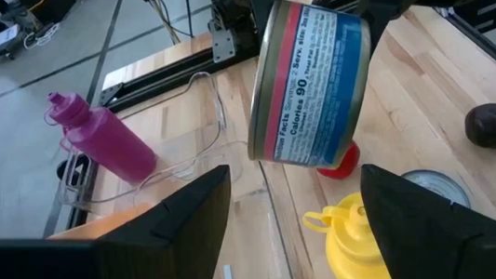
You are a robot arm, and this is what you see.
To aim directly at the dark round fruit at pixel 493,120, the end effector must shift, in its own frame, down.
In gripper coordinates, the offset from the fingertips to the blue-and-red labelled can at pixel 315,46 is 0.4 inches right, 1.7 inches up and 1.3 inches forward.
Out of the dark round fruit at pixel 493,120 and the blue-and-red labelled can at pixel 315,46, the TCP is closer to the blue-and-red labelled can.
